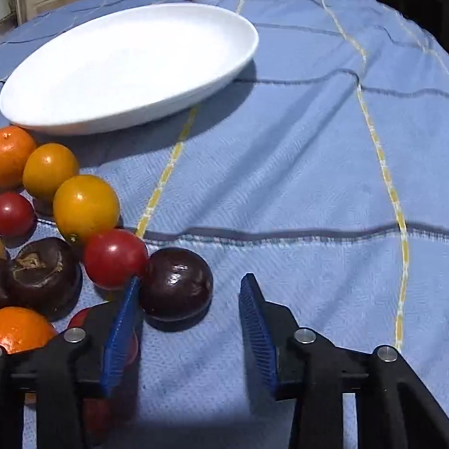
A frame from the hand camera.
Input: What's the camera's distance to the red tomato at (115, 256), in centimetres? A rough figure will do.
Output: approx. 13 cm
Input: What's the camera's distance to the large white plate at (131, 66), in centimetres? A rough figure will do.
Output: approx. 26 cm
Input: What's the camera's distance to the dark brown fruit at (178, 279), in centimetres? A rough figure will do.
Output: approx. 12 cm
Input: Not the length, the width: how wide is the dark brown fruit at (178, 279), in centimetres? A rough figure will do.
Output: approx. 3 cm
